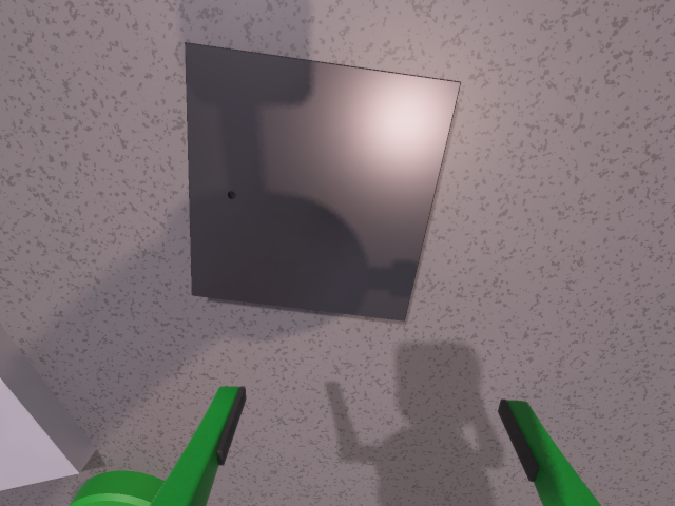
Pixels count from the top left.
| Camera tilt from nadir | 23 deg |
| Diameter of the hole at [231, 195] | 0.004 m |
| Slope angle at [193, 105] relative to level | 0 deg |
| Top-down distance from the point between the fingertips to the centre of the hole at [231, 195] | 0.074 m |
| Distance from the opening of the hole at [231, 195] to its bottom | 0.003 m |
